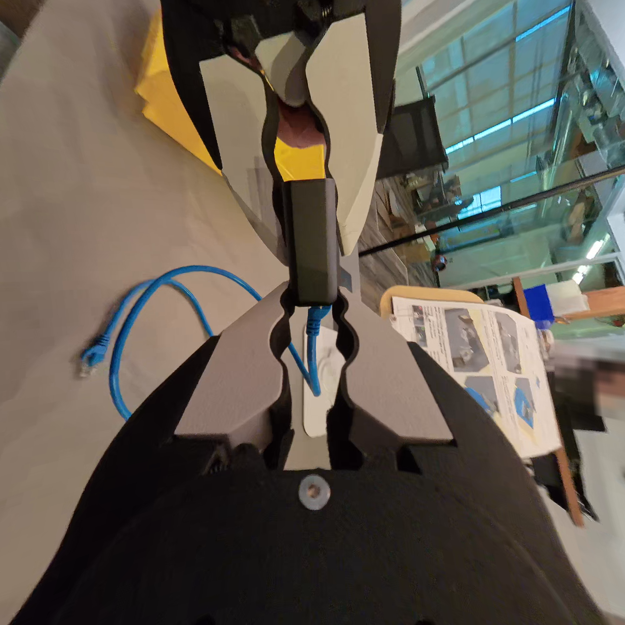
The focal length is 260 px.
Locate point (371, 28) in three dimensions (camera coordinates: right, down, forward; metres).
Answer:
(0.023, -0.110, 0.101)

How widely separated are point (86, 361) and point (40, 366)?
0.096 feet

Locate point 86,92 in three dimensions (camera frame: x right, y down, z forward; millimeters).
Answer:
(-247, -241, 287)

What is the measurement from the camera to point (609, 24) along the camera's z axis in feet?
8.454

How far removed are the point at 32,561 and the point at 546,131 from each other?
7.445 m

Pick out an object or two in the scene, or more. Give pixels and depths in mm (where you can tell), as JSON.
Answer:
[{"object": "printed instruction sheet", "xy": [473, 355], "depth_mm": 498}, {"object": "switch", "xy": [311, 236], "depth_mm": 106}, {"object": "blue ethernet cord", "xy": [314, 324]}]

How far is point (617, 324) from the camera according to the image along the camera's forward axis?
3.087 meters

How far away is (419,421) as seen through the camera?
0.067 metres

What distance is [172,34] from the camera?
4.27 inches

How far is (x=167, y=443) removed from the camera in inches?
2.41

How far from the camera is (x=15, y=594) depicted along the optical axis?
18.8cm

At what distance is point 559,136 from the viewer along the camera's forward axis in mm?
4455

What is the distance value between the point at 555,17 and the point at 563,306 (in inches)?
205.82

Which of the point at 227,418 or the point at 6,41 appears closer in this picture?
the point at 227,418

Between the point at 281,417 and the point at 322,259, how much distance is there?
6.4 cm

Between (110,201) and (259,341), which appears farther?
(110,201)

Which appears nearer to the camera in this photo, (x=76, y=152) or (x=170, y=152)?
(x=76, y=152)

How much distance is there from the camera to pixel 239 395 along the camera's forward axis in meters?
0.073
